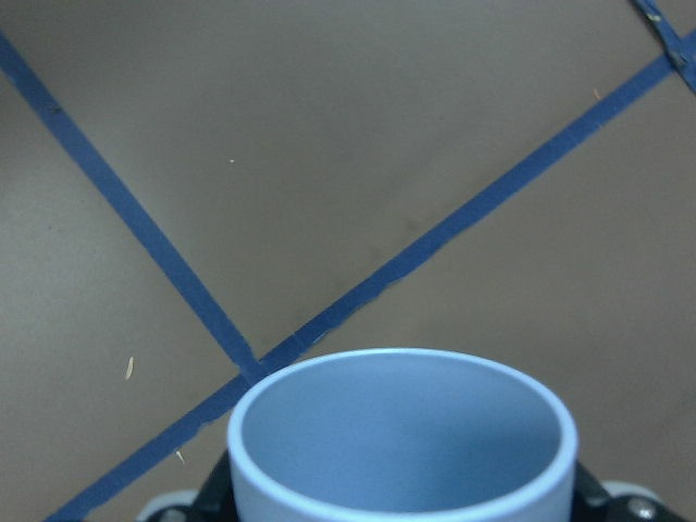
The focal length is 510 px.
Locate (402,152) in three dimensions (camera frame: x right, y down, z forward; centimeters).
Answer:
(2.4, -4.9, 22.5)

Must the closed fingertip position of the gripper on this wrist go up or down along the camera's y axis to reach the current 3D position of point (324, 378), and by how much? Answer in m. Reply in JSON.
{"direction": "up", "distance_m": 0.023}

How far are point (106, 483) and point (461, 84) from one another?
0.234m

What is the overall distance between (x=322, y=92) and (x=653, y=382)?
0.204 m

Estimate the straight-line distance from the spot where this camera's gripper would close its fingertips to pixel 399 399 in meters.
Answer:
0.023

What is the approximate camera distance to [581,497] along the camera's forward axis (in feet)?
0.360

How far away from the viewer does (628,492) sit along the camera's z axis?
0.106 m

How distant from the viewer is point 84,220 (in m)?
0.213

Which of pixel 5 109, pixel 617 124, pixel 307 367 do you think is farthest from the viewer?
pixel 617 124

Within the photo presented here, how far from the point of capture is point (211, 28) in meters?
0.217

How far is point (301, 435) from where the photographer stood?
0.145 meters

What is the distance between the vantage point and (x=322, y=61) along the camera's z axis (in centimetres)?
22.1

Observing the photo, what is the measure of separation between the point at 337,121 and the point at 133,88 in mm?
88

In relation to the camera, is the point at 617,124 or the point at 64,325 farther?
the point at 617,124

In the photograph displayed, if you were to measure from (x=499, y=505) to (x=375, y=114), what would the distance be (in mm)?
167

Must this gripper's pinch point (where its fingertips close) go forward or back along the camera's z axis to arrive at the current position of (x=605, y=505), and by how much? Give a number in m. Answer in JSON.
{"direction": "back", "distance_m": 0.058}

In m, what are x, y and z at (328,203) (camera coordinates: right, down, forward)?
(-0.009, -0.026, 0.222)

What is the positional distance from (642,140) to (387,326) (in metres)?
0.147

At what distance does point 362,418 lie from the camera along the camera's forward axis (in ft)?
0.485

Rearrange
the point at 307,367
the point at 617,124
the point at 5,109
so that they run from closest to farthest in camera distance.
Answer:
the point at 307,367
the point at 5,109
the point at 617,124

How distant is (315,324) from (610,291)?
0.138 meters

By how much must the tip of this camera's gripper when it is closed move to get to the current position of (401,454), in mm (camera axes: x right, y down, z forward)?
(3, -2, -13)

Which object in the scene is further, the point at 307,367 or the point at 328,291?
the point at 328,291

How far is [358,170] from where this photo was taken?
0.733 ft

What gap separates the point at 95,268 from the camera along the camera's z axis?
21.4 centimetres

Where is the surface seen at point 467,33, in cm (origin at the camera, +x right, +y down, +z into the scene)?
(5.3, -10.4, 22.7)

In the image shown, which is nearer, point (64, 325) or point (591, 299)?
point (64, 325)
